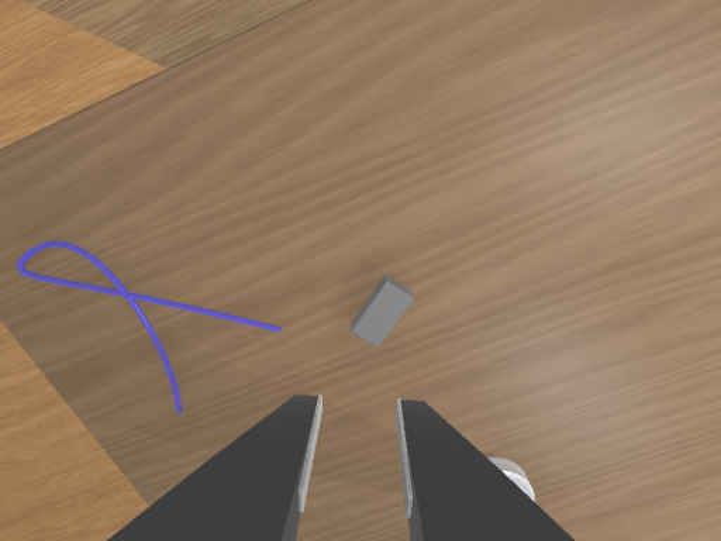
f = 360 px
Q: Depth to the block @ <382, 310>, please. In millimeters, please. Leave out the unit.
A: 312
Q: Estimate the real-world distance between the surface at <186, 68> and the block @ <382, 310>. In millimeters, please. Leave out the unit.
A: 241
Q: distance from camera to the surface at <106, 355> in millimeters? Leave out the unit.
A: 340
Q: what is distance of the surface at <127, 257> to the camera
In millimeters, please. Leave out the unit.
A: 312
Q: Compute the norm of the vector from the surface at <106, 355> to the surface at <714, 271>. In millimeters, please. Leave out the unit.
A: 567
